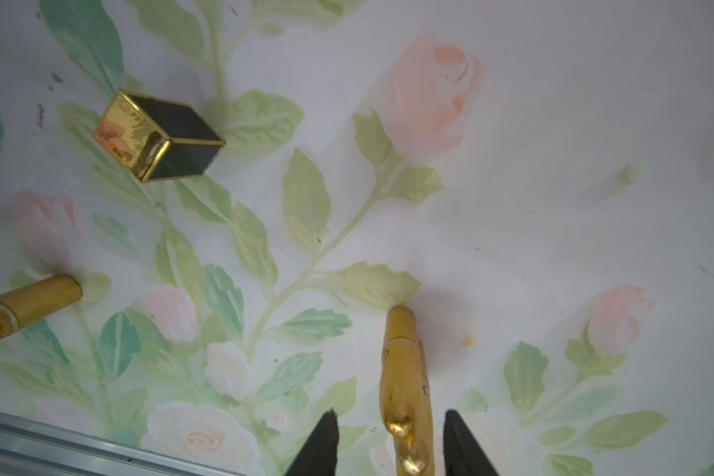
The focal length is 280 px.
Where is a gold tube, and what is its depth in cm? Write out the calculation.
Pixel: (401, 377)
Edge pixels: (382, 372), (420, 372)
Apparent size = 420 - 382 = 38 px
Actual size: about 1.7 cm
Distance from the camera = focal length * actual size / apparent size = 280 * 1.7 / 38 = 12.5 cm
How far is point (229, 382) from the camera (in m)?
0.20
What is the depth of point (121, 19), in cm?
12.8
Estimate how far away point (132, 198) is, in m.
0.15
